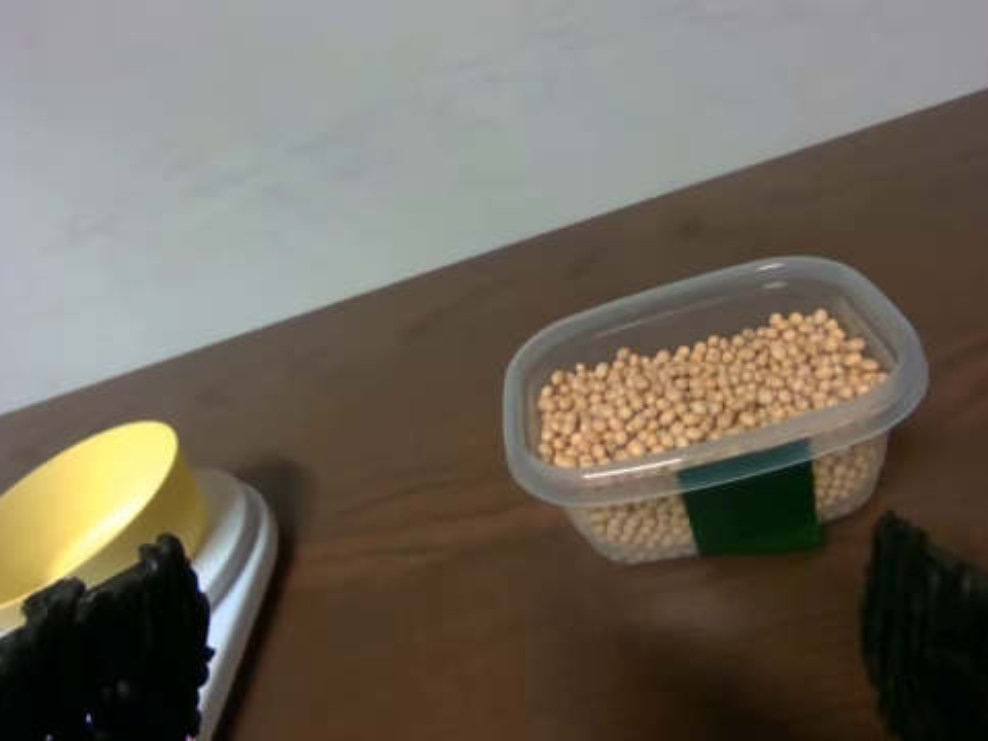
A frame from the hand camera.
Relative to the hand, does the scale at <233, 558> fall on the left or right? For the scale at <233, 558>, it's left.
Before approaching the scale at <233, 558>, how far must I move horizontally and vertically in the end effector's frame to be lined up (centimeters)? To center the scale at <233, 558> on the tool axis, the gripper moves 14.4 centimeters left and 15.4 centimeters down.
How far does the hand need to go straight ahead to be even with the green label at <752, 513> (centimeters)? 13.4 centimeters.
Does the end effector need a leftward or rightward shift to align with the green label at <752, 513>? Right, no doubt.
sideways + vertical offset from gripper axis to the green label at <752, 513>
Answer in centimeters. To center the green label at <752, 513> on the tool axis, the gripper moves 8.7 centimeters right and 8.3 centimeters down.
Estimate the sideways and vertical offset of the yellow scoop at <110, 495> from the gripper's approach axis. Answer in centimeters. Move the gripper 22.8 centimeters left and 14.5 centimeters down.
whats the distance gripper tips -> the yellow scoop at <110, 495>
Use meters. 0.355 meters, roughly.
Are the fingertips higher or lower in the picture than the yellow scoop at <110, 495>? In the picture, the fingertips appear lower than the yellow scoop at <110, 495>.
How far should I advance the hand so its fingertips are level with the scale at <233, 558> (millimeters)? That'd be 189 millimeters.
